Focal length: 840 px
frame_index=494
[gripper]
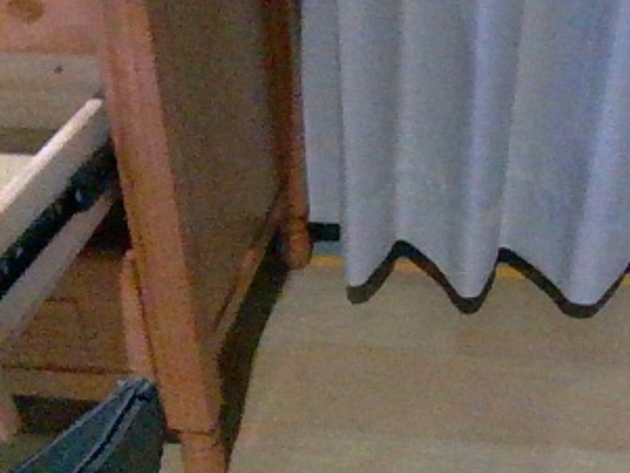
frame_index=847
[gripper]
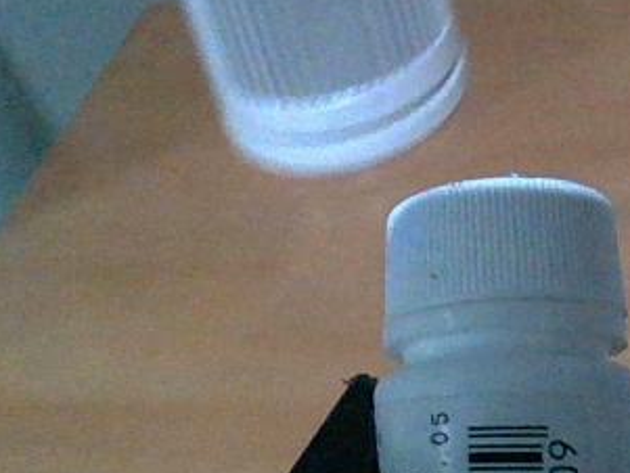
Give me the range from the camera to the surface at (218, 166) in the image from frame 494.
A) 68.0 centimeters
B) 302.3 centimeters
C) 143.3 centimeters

A) 68.0 centimeters

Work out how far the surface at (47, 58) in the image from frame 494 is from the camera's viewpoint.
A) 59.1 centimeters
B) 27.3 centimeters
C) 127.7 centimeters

A) 59.1 centimeters

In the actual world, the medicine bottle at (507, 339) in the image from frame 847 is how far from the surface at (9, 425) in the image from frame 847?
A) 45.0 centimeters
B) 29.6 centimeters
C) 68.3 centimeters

B) 29.6 centimeters

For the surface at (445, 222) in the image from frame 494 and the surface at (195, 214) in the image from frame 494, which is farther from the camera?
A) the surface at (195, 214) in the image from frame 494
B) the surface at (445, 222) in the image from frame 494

B) the surface at (445, 222) in the image from frame 494

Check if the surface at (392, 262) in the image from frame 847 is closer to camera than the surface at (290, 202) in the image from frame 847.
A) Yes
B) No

A) Yes

